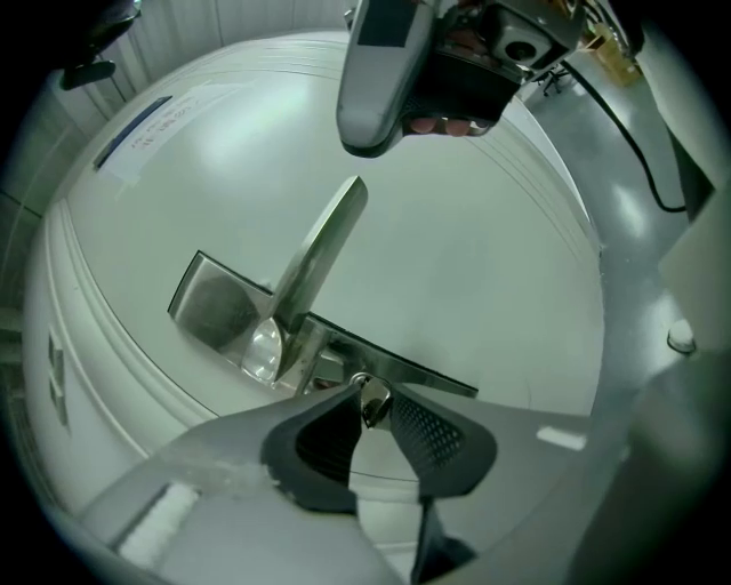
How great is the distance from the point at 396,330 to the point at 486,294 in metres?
0.123

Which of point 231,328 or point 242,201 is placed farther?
point 242,201

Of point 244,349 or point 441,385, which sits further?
point 441,385

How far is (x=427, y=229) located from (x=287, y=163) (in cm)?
17.9

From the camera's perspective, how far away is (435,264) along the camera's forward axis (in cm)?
17.5

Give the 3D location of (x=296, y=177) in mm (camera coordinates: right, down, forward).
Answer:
(-78, -128, 160)

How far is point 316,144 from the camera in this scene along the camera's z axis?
0.171 meters

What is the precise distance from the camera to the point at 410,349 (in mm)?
154

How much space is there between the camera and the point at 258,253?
0.462 ft

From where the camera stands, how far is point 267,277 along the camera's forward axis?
14.0 centimetres

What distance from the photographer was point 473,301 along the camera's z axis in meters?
0.178

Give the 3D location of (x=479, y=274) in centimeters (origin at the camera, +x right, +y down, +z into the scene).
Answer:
(13.3, -2.3, 18.5)

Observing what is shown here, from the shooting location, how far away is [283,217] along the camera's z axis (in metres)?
0.151

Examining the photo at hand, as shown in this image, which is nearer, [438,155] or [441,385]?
[441,385]

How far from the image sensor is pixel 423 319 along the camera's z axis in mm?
162

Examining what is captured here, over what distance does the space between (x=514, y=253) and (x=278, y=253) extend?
30.7 cm

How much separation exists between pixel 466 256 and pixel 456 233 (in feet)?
0.100

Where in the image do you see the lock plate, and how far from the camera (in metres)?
(211, 298), 0.119 metres
